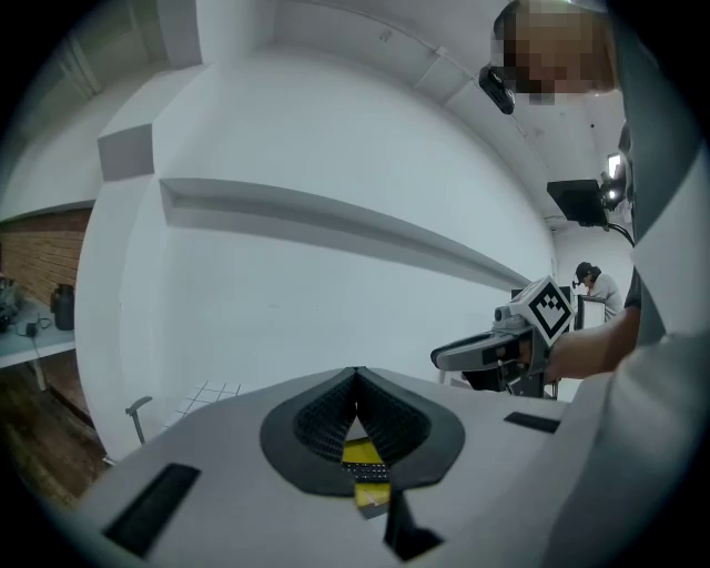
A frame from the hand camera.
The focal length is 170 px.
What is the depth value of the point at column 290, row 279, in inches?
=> It's 27.2 inches away.
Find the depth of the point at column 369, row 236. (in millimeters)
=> About 838 millimeters from the camera.
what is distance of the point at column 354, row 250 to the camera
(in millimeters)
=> 803 millimeters.
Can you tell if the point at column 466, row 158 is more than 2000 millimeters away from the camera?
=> no
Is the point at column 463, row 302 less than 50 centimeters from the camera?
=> no
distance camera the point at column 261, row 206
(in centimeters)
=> It's roughly 65.5 centimeters from the lens.
